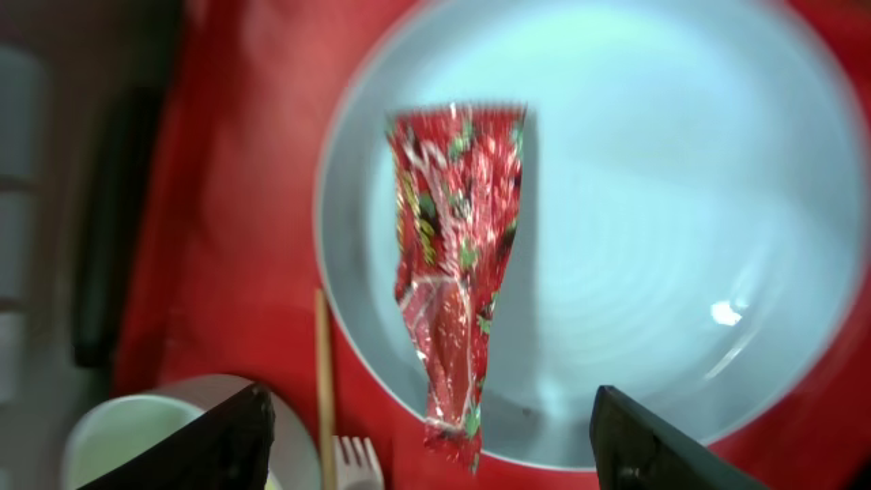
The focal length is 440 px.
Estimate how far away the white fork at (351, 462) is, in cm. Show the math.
Physical span ≈ 2.1 cm
Opposite edges: (335, 462), (377, 462)
Span in pixels = 377 − 335 = 42 px
Depth = focal length × physical span / span in pixels = 440 × 2.1 / 42 = 22.0 cm
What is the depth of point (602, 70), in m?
0.153
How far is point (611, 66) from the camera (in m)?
0.151
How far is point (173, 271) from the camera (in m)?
0.219
